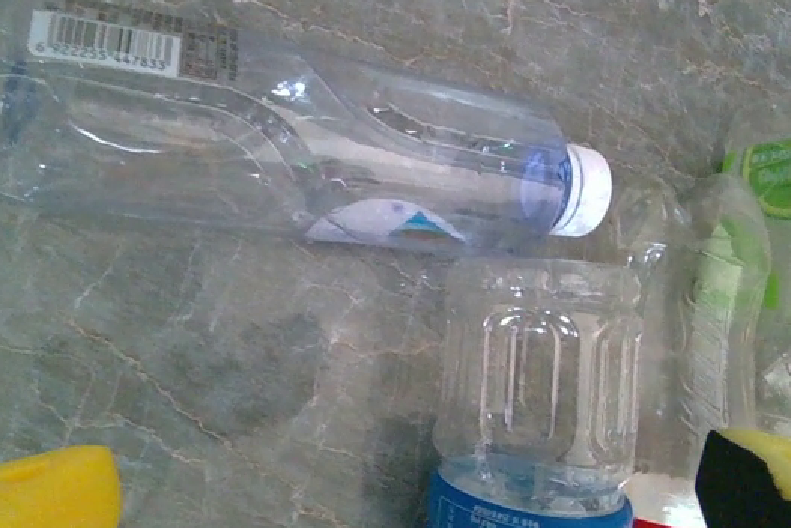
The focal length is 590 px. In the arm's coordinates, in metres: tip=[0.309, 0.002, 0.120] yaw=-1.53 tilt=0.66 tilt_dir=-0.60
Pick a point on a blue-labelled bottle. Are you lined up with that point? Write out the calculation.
Blue-labelled bottle: pixel (531, 518)
Going straight down, the gripper lands at: (267, 369)
Gap right in the picture ~ 0.061 m
Gap up in the picture ~ -0.039 m
Picture right, in the arm's axes = (cos(yaw), sin(yaw)) = (cos(-1.53), sin(-1.53)) = (0.041, -0.999)
Picture up, in the arm's axes = (-sin(yaw), cos(yaw)) = (0.999, 0.041)
Move = gap right * picture right + gap up * picture up = 0.061 * (0.041, -0.999) + (-0.039) * (0.999, 0.041) = (-0.036, -0.063) m
Target = tip + move = (0.309, 0.002) + (-0.036, -0.063) = (0.273, -0.061) m
Distance to move = sqrt((-0.036)**2 + (-0.063)**2) = 0.073 m
Lined up (within 0.02 m)? 0.073 >= 0.02, so no
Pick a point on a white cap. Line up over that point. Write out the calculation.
White cap: pixel (591, 188)
Going straight down, the gripper lands at: (267, 369)
Gap right in the picture ~ 0.098 m
Gap up in the picture ~ 0.058 m
Picture right, in the arm's axes = (cos(yaw), sin(yaw)) = (cos(-1.53), sin(-1.53)) = (0.041, -0.999)
Picture up, in the arm's axes = (-sin(yaw), cos(yaw)) = (0.999, 0.041)
Move = gap right * picture right + gap up * picture up = 0.098 * (0.041, -0.999) + 0.058 * (0.999, 0.041) = (0.062, -0.096) m
Target = tip + move = (0.309, 0.002) + (0.062, -0.096) = (0.371, -0.094) m
Distance to move = sqrt(0.062**2 + (-0.096)**2) = 0.114 m
Lined up already (within 0.02 m)? 0.114 >= 0.02, so no
